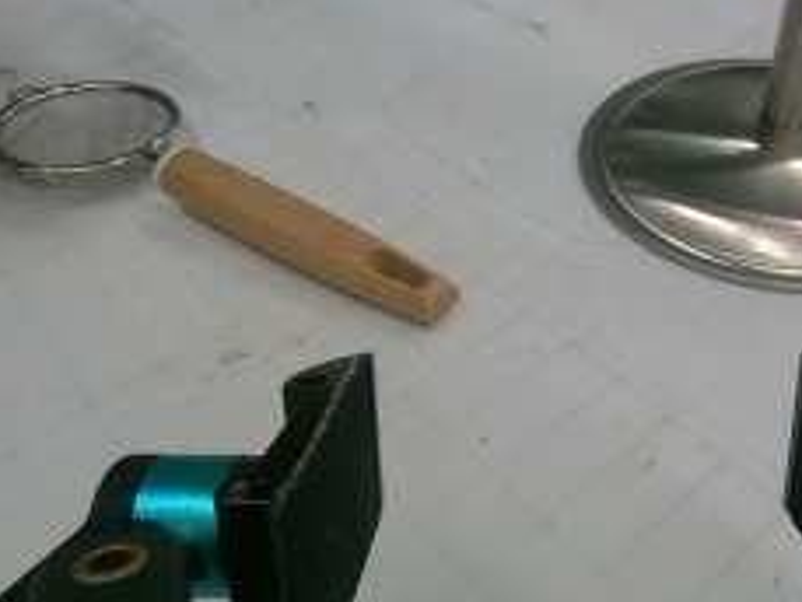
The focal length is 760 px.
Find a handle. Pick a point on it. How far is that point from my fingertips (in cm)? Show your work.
Where the fingertips would meet: at (566, 425), depth: about 11.2 cm
Handle: at (281, 225), depth: about 24.4 cm
Ahead = object depth - fingertip depth = 24.4 - 11.2 = 13.2 cm
Right of the fingertips: about -8.1 cm
Down from the fingertips: about -5.6 cm
Distance = sqrt(ahead^2 + right^2 + down^2) = sqrt(13.2^2 + (-8.1)^2 + (-5.6)^2) = 16.5 cm
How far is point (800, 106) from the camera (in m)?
0.269
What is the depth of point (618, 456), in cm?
20.3
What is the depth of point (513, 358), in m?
0.227
